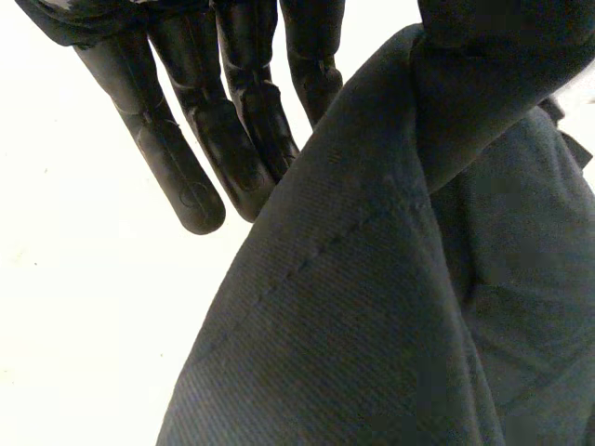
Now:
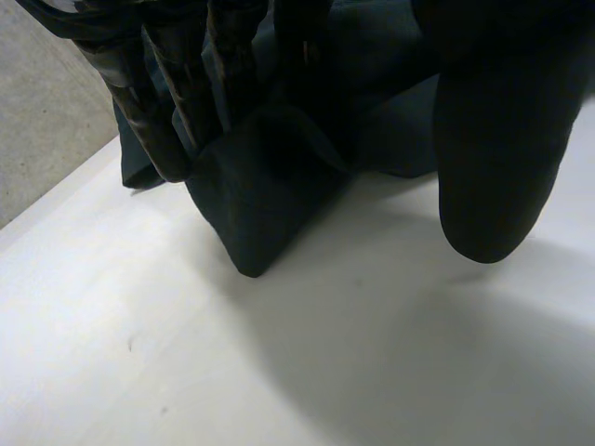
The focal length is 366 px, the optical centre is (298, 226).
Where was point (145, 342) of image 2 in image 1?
out of view
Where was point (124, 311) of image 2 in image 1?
out of view
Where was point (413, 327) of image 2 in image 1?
out of view
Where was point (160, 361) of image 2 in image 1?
out of view
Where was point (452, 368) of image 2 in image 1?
out of view
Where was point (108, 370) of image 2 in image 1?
out of view
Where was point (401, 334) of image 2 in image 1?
out of view
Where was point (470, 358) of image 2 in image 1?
out of view
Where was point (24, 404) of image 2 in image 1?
out of view
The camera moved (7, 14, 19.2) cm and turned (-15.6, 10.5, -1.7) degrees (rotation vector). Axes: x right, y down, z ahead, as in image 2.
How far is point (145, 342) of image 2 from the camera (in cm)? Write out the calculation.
Same point in image 1: out of view, so can't triangulate
Estimated depth ≈ 25.4 cm
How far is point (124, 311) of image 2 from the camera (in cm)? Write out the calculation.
Same point in image 1: out of view, so can't triangulate
Estimated depth ≈ 28.4 cm
